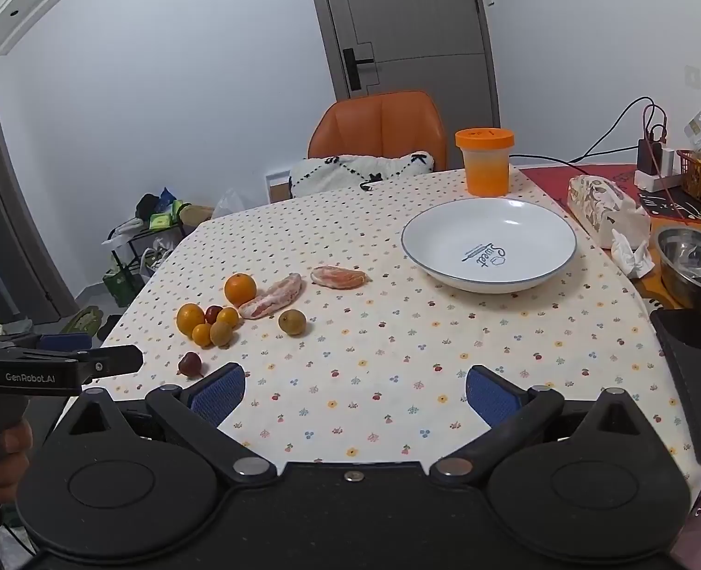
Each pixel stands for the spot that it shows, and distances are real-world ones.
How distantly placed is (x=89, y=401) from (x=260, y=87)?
191.7 centimetres

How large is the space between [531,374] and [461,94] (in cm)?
180.6

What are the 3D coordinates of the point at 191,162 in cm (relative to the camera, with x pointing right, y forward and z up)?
(-94.0, 180.7, 72.2)

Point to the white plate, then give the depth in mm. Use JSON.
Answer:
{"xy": [488, 244], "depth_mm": 407}

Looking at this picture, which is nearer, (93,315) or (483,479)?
(483,479)

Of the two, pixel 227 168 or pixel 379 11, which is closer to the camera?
pixel 379 11

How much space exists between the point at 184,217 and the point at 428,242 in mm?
1747

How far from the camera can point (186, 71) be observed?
4.931ft

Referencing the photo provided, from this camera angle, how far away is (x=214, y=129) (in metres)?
1.707

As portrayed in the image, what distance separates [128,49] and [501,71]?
2118 millimetres

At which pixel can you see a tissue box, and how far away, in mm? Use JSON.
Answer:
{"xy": [603, 207], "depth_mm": 337}

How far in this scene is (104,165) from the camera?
5.778 feet

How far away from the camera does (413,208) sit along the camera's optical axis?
551 mm

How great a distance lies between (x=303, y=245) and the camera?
52.2 centimetres

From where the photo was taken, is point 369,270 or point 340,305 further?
point 369,270

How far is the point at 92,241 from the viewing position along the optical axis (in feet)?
6.765

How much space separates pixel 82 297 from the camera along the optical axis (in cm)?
227.1

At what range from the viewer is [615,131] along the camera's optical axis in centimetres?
75.6

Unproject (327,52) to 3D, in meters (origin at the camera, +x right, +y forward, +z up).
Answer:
(-0.121, 1.492, 1.198)
